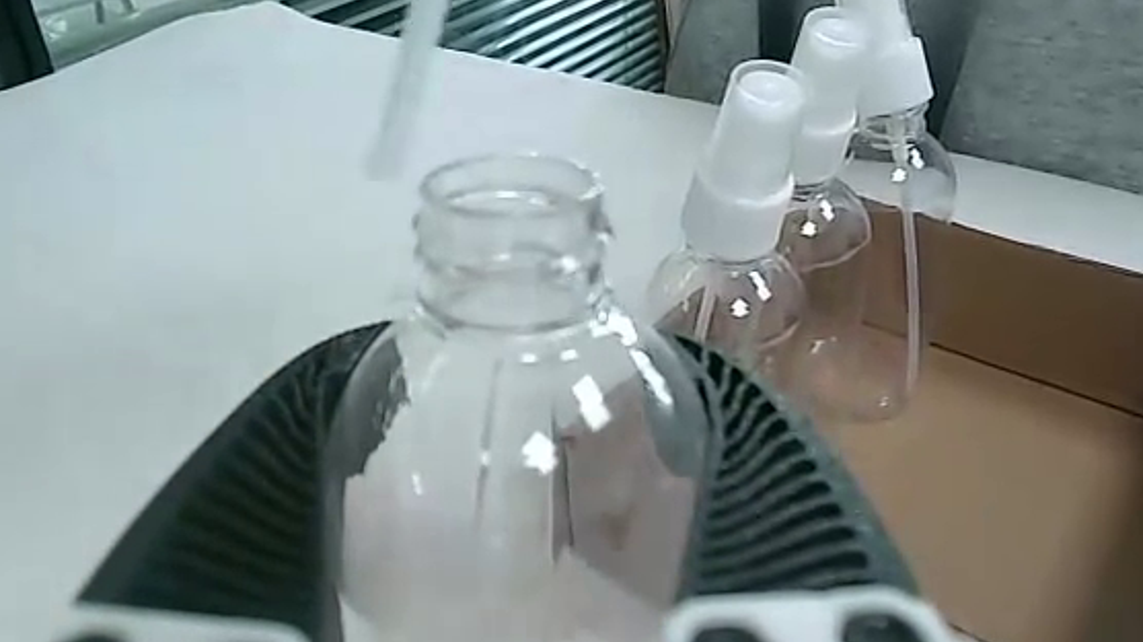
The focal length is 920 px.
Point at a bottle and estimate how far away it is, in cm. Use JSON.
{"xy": [517, 449], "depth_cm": 9.9}
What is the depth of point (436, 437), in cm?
9.9
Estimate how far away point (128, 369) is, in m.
0.363
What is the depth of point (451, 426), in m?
0.099
